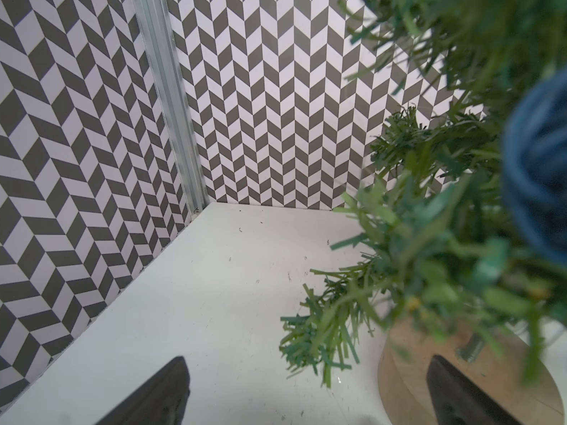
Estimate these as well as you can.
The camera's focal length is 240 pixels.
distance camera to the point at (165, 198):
0.434 meters
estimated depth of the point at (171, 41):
0.399 meters
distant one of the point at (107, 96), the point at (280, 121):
the point at (280, 121)
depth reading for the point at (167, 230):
0.438 meters
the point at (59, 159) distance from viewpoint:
0.264 meters
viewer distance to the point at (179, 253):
0.376 meters
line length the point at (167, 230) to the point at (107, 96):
0.212 meters
